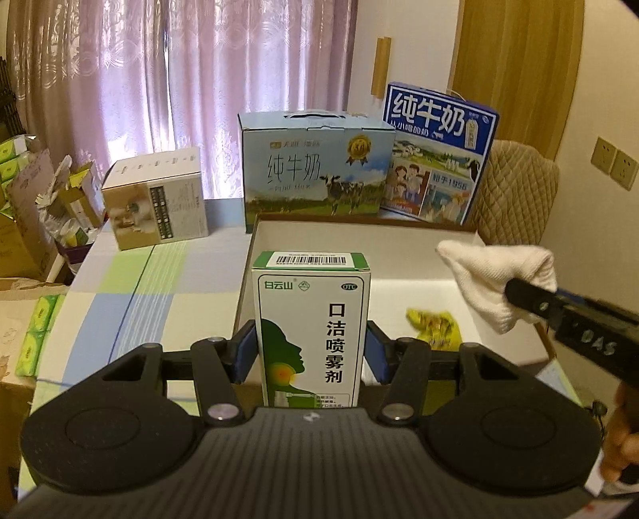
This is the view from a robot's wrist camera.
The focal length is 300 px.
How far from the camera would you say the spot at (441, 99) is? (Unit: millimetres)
470 mm

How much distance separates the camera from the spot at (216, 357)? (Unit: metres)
0.088 m

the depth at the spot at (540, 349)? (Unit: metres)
0.256 m

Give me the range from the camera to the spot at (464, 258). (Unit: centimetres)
19.7 cm

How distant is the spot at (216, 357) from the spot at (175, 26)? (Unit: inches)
56.9 in

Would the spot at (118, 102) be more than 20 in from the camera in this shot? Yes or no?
Yes

